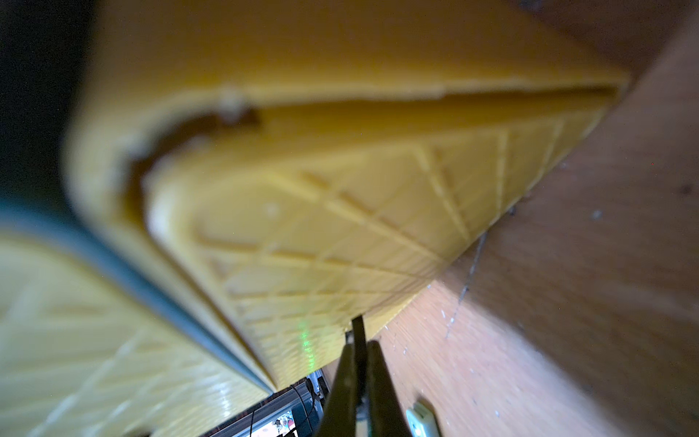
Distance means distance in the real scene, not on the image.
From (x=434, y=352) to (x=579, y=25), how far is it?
0.394 ft

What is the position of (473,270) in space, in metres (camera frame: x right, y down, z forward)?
(0.042, 0.017, 0.085)

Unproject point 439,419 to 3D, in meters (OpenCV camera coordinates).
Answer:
(0.047, 0.101, 0.131)

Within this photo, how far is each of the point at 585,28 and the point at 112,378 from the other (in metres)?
0.116

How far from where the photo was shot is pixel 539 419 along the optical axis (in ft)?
0.252

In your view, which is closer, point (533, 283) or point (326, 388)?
point (533, 283)

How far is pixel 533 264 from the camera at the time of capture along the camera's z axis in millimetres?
66

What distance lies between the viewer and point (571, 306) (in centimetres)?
6.1

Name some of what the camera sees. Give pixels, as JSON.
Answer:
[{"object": "lowest yellow drawer", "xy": [339, 234]}]

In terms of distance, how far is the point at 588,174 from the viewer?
52 millimetres

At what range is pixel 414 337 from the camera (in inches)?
5.25

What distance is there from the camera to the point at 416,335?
0.429ft

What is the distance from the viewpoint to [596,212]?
5.2 centimetres

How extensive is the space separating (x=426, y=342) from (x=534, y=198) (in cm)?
8.9

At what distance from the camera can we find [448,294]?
0.327 feet

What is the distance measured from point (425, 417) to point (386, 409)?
9.9cm

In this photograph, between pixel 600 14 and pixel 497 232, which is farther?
pixel 497 232
